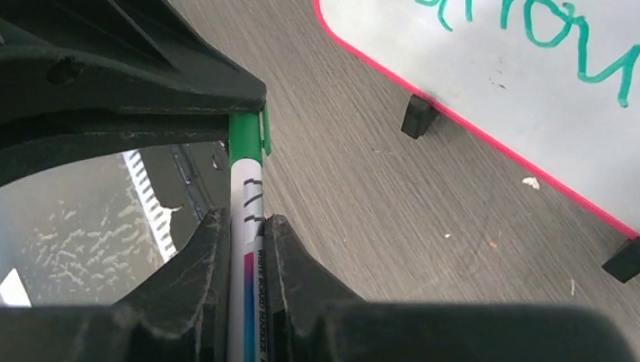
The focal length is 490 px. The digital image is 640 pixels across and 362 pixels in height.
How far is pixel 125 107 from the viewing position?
0.13m

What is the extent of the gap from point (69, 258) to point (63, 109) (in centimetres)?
52.8

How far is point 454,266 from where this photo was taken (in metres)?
0.35

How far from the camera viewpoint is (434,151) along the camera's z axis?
354 millimetres

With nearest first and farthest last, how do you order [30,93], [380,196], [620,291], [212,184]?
[30,93], [620,291], [380,196], [212,184]

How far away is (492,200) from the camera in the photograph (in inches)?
13.17

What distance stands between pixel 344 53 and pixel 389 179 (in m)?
0.11

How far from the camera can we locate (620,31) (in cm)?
21.0

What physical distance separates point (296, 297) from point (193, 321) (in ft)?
0.07

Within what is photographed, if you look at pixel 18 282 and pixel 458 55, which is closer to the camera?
pixel 458 55

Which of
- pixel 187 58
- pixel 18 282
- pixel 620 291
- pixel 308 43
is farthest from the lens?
pixel 18 282

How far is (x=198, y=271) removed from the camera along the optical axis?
95mm

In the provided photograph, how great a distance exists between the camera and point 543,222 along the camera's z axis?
320 mm

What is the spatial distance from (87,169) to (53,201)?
85 mm

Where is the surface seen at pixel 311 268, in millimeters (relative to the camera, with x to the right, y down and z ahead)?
(-2, 18, 99)

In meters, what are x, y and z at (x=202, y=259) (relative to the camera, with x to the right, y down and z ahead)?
(-0.025, 0.017, 0.101)

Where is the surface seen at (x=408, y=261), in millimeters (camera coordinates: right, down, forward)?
(62, 57, 362)

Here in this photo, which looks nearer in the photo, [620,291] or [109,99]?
[109,99]

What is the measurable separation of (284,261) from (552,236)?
26.1 cm

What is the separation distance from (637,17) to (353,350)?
217 millimetres

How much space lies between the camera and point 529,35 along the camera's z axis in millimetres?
242

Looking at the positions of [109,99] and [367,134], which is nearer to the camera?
[109,99]

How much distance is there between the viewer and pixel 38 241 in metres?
0.61
